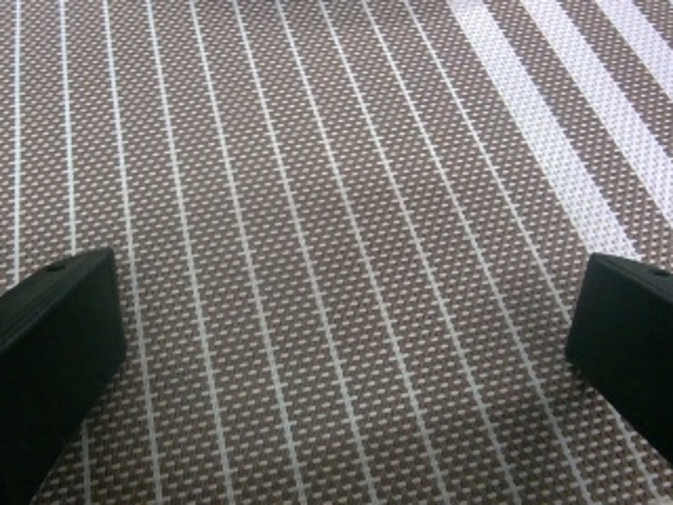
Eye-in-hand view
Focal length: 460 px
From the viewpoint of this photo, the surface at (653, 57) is 5.5in away.
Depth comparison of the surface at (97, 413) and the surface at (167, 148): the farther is the surface at (167, 148).
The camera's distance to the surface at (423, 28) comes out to 5.5in.
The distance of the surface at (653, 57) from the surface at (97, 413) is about 6.9in.
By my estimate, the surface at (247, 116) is 4.8in from the camera.
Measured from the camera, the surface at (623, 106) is 5.2in away.
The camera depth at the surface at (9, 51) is 5.0in.
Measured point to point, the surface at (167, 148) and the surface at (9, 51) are 2.5in apart.
